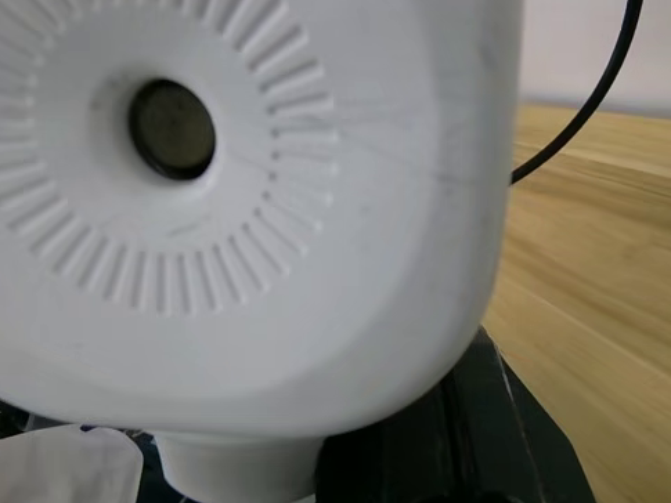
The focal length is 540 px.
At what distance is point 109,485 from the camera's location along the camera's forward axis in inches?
27.34

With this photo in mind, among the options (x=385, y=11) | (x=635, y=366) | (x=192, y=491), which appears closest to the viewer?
(x=385, y=11)

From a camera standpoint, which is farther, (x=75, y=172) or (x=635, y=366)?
(x=635, y=366)

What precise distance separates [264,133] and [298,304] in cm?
1.7

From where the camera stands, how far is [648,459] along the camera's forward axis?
30.3 centimetres

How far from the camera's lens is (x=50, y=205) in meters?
0.059

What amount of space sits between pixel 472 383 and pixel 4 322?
0.178 ft

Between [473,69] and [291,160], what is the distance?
19 mm

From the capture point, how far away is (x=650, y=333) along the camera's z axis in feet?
1.133

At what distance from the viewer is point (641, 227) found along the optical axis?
0.401 m

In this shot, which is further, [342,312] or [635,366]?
[635,366]

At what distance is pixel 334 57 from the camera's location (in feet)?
0.163

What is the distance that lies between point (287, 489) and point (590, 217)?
0.444 meters

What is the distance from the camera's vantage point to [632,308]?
1.202 ft

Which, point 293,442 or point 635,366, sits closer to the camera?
point 293,442

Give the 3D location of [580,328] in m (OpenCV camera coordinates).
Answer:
(0.183, 0.058, 0.390)

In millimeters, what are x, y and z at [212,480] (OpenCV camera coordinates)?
(-15, 29, 68)

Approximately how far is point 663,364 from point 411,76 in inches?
14.00

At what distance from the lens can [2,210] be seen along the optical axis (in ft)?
0.193

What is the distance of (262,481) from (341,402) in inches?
0.79

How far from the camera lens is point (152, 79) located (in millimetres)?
57

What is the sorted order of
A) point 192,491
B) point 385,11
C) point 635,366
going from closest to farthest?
point 385,11, point 192,491, point 635,366

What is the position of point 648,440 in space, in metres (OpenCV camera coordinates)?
(0.189, 0.115, 0.308)
